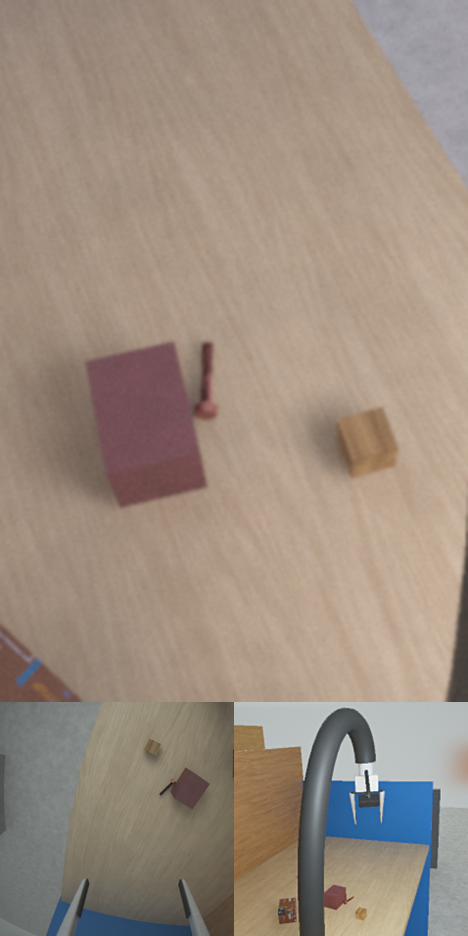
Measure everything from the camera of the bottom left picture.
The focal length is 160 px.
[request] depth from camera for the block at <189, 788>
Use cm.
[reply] 34.4 cm
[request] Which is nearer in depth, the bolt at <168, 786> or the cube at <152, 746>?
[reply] the cube
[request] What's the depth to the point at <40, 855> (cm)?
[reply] 152.5 cm
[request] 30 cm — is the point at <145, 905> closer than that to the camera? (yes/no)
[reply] no
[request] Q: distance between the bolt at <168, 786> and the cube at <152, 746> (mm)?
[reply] 113 mm
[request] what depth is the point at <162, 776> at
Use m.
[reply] 0.391 m
